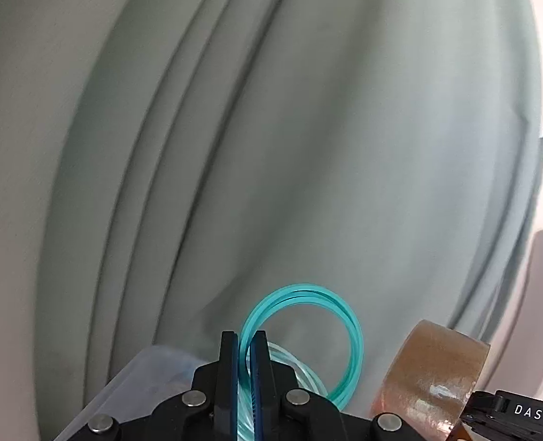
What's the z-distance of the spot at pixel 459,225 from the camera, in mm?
Its depth is about 434 mm.
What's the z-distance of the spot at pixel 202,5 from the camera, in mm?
Its depth is about 286 mm.
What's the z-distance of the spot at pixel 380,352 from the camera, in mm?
Its depth is about 469 mm.
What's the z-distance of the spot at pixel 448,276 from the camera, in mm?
Its depth is about 442 mm.
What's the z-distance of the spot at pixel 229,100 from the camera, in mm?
Its depth is about 420 mm.
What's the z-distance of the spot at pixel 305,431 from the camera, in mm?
Its depth is about 63 mm.
